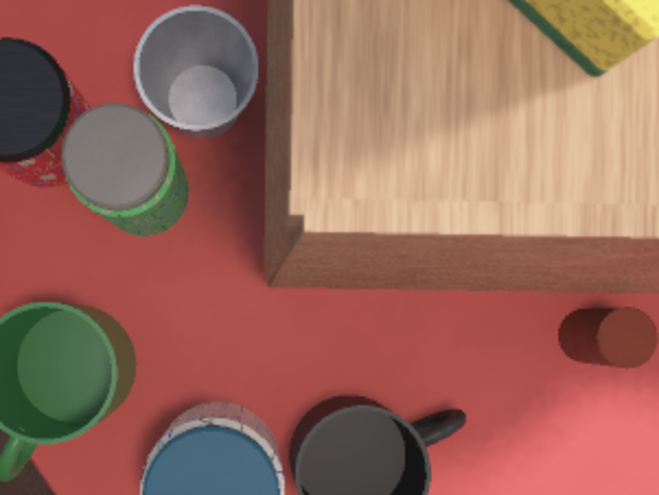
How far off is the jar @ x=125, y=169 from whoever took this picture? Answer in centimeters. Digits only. 50.9
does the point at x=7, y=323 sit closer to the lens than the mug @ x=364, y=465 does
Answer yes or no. Yes.
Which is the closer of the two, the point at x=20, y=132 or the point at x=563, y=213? point at x=563, y=213
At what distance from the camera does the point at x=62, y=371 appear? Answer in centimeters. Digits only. 63.9
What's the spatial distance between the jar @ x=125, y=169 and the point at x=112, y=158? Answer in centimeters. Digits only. 0.9
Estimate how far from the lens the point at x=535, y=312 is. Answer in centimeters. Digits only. 67.5
